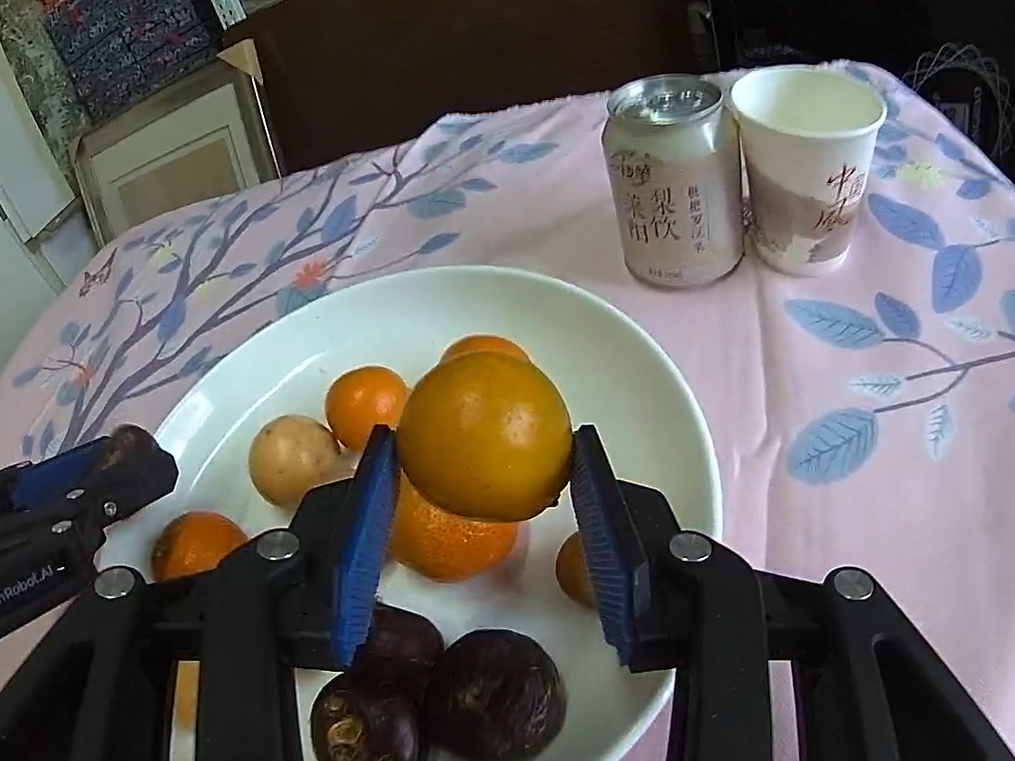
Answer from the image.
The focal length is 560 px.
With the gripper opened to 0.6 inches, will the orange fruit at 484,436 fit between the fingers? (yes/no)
no
